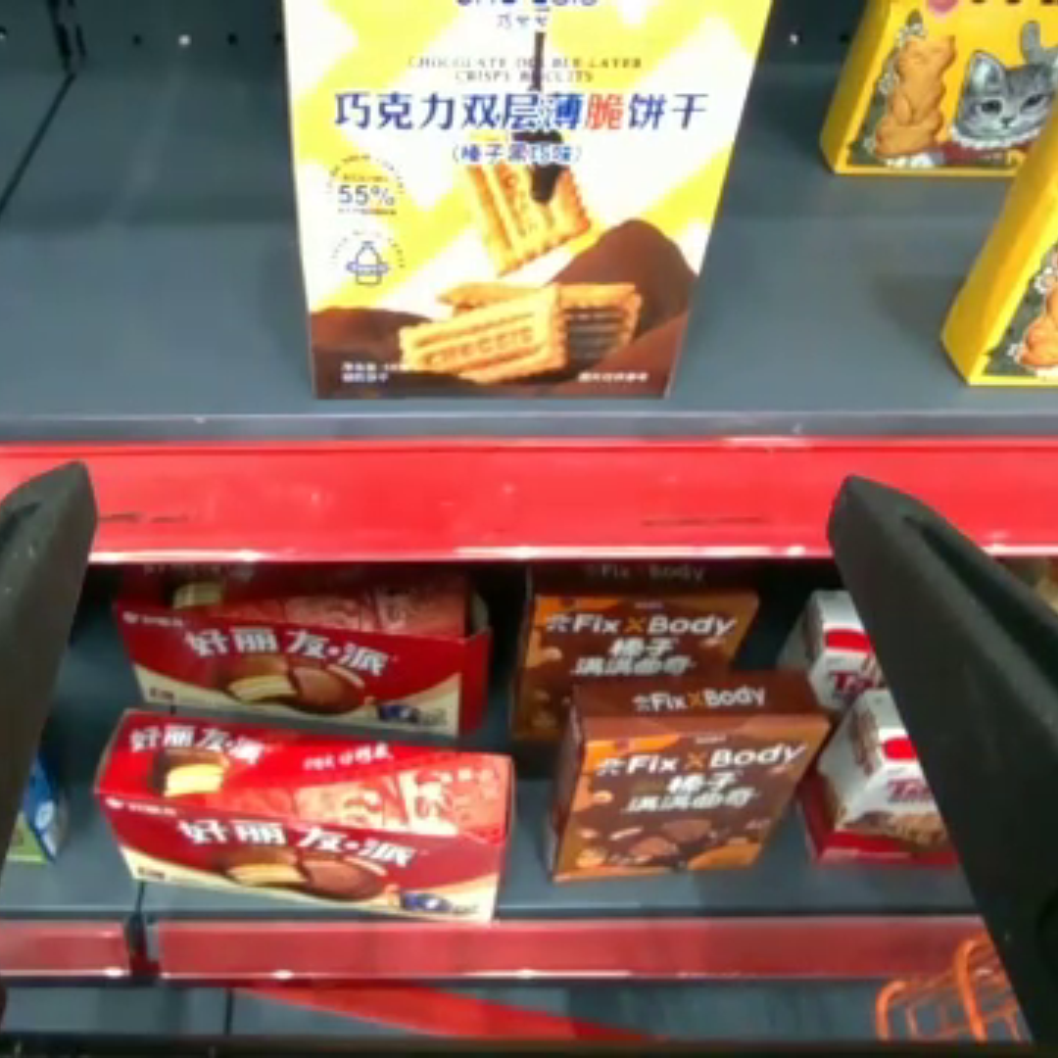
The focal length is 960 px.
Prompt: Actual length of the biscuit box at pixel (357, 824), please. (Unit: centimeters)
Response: ~22.3 cm

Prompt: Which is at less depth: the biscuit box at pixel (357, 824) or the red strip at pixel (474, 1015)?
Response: the biscuit box

